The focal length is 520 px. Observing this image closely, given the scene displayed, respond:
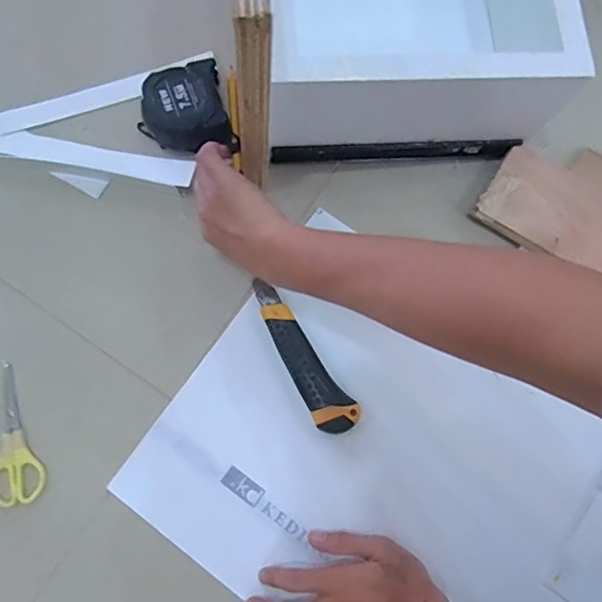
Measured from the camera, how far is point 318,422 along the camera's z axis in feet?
1.52

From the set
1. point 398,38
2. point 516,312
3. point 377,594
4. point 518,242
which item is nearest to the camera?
point 516,312

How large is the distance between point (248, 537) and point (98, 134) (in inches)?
16.93

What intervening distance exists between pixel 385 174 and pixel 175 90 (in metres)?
0.23

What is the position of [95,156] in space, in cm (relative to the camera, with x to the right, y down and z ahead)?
(-21.0, -14.7, 52.6)

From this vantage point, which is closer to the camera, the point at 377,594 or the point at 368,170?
the point at 377,594

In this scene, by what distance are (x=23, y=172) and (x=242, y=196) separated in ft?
0.91

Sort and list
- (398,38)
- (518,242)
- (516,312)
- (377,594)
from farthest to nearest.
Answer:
(398,38) > (518,242) > (377,594) > (516,312)

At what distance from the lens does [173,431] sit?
47.6 centimetres

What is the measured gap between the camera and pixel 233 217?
408 mm

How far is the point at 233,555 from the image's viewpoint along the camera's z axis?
17.89 inches

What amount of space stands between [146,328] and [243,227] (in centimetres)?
16.9

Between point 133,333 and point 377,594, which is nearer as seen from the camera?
point 377,594

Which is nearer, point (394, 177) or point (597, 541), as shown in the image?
point (597, 541)

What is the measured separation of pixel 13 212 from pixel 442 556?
0.53 meters

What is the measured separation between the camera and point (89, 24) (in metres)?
0.59

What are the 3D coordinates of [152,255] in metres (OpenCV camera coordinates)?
(-0.149, -0.045, 0.517)

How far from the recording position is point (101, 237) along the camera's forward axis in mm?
520

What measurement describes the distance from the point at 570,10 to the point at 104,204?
45.2 cm

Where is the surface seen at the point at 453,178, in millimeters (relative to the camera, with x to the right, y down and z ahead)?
(156, -126, 527)

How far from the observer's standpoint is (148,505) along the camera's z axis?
1.527 ft

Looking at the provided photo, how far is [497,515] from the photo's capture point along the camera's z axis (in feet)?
1.49

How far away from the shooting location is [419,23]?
0.54 meters
